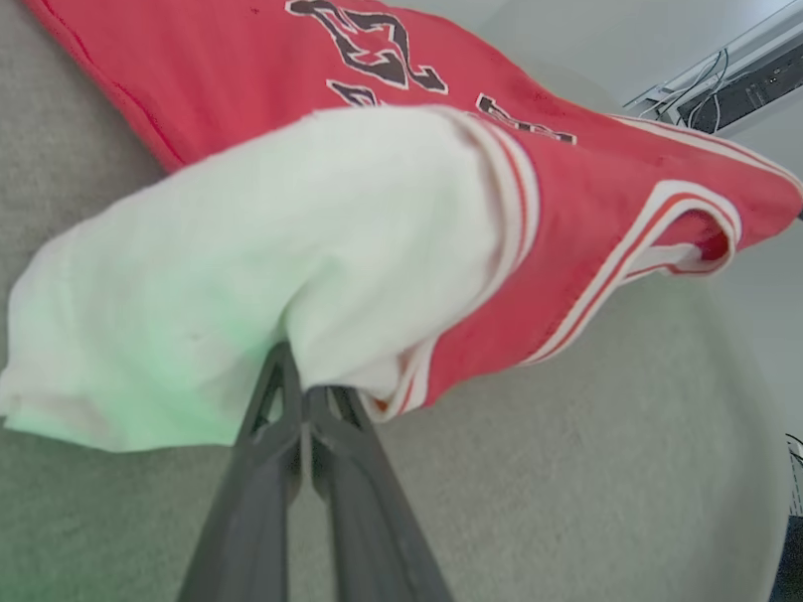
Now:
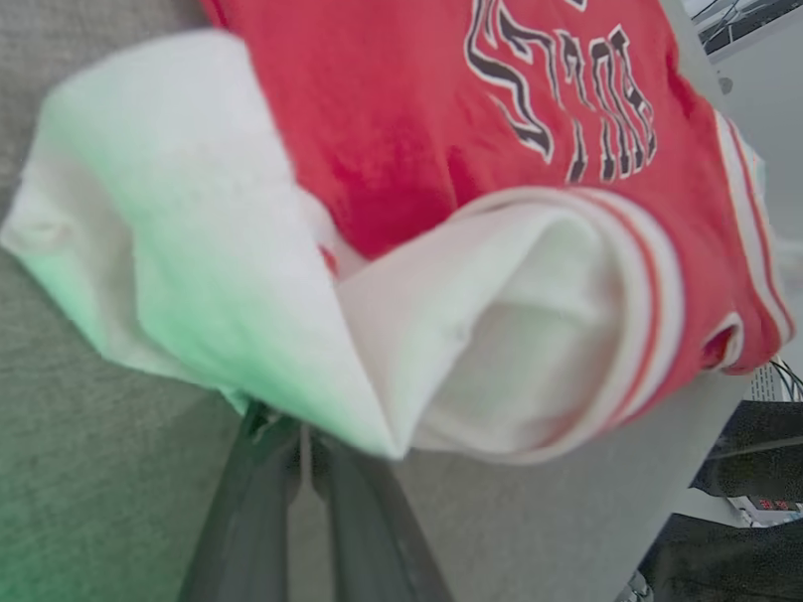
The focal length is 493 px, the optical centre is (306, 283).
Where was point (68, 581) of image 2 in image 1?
out of view
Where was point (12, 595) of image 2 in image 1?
out of view
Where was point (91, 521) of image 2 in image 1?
out of view
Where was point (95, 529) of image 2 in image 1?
out of view
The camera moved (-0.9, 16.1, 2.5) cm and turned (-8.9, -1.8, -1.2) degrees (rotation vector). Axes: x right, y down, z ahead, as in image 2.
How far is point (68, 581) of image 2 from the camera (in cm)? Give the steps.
Same point in image 1: out of view, so can't triangulate
Depth: about 7.8 cm
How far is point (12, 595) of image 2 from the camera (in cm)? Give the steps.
Same point in image 1: out of view, so can't triangulate
Depth: about 7.3 cm
